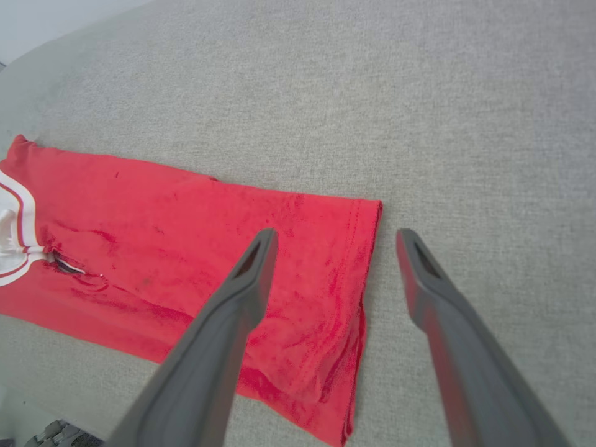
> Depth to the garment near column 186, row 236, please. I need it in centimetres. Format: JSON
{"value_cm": 23.2}
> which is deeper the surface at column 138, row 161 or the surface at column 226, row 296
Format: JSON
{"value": "surface at column 138, row 161"}
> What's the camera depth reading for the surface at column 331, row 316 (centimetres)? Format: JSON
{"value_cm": 17.3}
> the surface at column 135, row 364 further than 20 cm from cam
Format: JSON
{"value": true}
